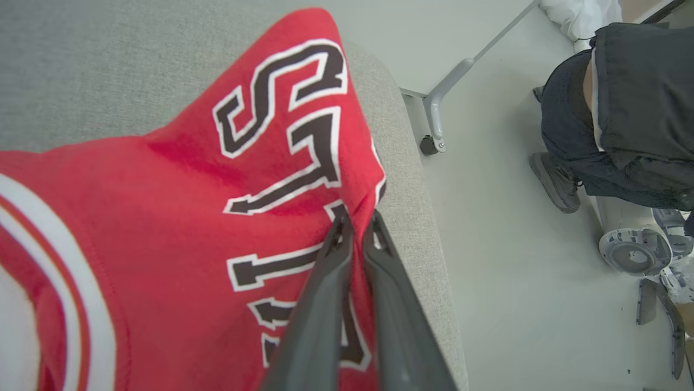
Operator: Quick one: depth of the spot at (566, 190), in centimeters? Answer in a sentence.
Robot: The depth of the spot at (566, 190) is 107.4 centimeters.
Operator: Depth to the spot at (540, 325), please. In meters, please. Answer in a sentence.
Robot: The camera sees the spot at (540, 325) at a depth of 0.783 meters.
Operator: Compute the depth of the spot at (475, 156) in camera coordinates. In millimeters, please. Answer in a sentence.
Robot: In camera coordinates, the spot at (475, 156) has a depth of 907 millimeters.
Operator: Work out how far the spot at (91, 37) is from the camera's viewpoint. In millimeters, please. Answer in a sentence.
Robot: Along the camera's viewing axis, the spot at (91, 37) is 187 millimeters out.
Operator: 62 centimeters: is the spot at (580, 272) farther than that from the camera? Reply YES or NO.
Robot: YES
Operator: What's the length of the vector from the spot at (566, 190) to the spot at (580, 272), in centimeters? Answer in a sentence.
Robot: From the spot at (566, 190) to the spot at (580, 272) it is 34.1 centimeters.
